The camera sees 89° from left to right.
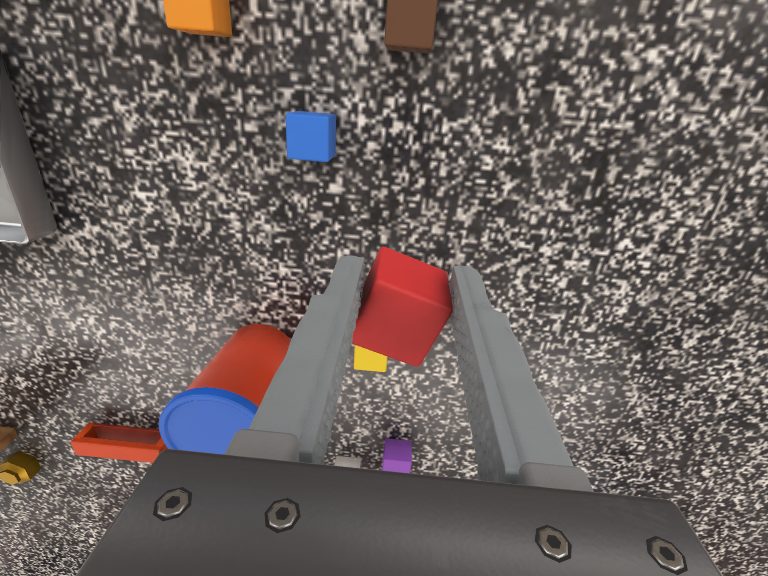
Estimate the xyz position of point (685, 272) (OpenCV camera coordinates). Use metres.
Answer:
(0.279, -0.014, 0.359)

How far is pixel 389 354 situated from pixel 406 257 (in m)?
0.043

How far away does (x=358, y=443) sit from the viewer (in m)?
0.485

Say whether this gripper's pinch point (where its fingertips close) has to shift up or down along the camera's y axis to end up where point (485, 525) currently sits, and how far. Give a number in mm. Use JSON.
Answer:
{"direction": "down", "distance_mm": 37}

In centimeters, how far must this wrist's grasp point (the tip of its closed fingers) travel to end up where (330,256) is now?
21.5

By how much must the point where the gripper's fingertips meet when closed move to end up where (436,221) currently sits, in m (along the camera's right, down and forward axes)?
(0.038, -0.056, 0.182)

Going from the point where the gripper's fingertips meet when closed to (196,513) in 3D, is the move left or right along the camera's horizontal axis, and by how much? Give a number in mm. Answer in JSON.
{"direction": "left", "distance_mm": 35}

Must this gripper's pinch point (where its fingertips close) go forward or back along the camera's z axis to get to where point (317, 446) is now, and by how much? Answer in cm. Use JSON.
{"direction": "back", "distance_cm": 9.0}

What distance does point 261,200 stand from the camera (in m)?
0.351

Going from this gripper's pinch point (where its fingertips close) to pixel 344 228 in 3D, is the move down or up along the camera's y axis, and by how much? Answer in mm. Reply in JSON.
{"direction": "up", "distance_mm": 51}

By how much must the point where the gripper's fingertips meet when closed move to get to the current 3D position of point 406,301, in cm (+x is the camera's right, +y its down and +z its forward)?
(-0.1, 0.9, -2.1)

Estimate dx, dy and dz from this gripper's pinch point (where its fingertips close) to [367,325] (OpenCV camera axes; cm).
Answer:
(-1.6, 1.9, -1.4)

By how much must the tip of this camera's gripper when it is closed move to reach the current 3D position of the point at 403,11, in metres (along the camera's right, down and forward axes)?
(0.003, -0.177, 0.086)

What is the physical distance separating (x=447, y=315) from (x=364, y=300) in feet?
0.107

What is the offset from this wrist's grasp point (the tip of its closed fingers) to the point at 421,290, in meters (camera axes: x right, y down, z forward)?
(0.005, 0.005, -0.018)

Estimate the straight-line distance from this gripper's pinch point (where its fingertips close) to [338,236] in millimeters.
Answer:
206

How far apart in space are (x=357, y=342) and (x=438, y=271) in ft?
0.156

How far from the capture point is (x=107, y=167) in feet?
1.133

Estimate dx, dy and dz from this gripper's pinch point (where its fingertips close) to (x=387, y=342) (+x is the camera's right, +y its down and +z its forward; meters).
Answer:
(-0.008, 0.026, -0.010)

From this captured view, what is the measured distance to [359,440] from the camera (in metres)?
0.483
